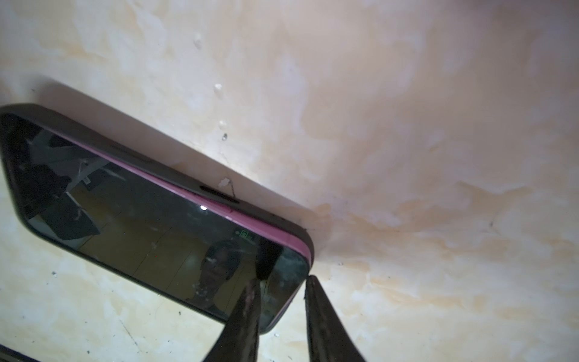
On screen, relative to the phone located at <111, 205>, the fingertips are lower.
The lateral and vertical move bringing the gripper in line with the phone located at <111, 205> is 3.1 inches left and 1.2 inches up.
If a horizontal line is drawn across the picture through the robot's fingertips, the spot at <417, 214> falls above it.
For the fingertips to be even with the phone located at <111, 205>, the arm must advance 0.7 inches.
